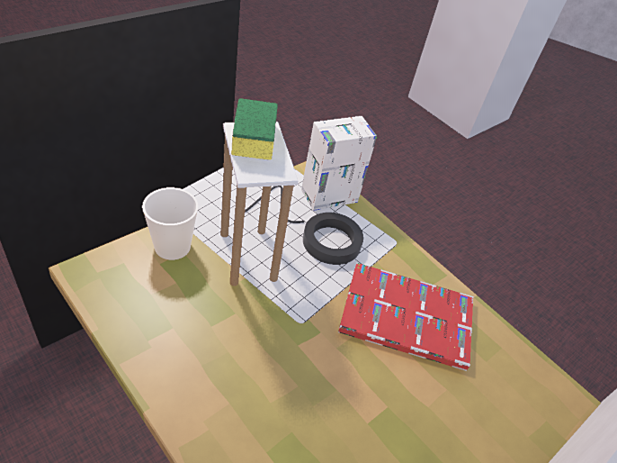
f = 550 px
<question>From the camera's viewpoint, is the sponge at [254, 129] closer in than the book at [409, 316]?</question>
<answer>Yes</answer>
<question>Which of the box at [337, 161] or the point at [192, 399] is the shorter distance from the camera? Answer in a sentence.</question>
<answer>In the depth comparison of the box at [337, 161] and the point at [192, 399], the closer one is the point at [192, 399].</answer>
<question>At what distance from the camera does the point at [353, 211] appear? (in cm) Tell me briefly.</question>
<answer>The point at [353, 211] is at a depth of 109.7 centimetres.</answer>
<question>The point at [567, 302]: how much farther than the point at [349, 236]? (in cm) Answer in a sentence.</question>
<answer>The point at [567, 302] is more remote from the camera than the point at [349, 236] by 88.8 centimetres.</answer>
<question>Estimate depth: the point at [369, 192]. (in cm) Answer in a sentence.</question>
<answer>The camera sees the point at [369, 192] at a depth of 218.2 centimetres.</answer>
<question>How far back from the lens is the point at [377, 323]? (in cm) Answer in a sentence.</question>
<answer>Along the camera's viewing axis, the point at [377, 323] is 89.5 centimetres out.</answer>
